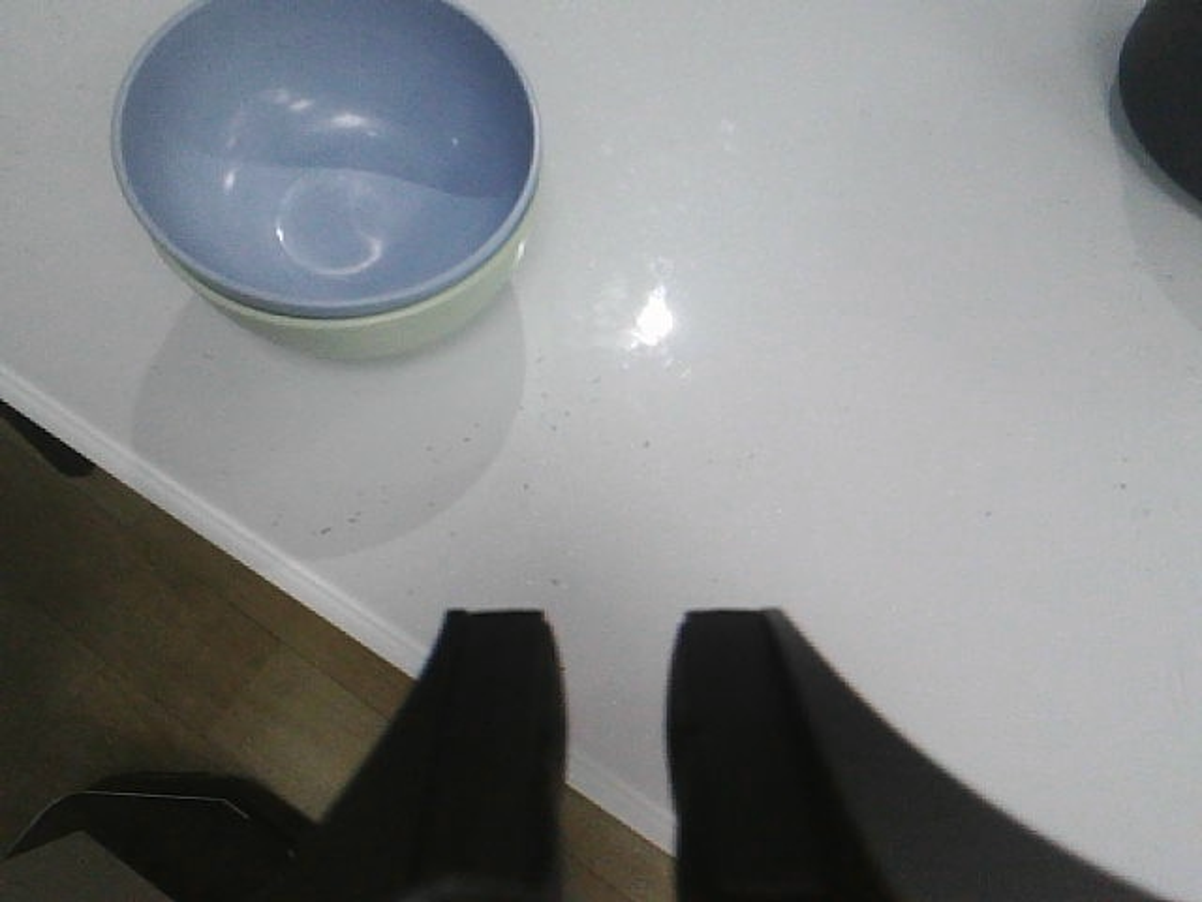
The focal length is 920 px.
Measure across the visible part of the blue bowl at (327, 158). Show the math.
True size ≈ 13.4 cm
Edges: (115, 158), (538, 158)
Size in pixels = 538 − 115 = 423 px
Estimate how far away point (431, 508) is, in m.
0.33
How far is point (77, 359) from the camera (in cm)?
34.9
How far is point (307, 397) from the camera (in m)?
0.34
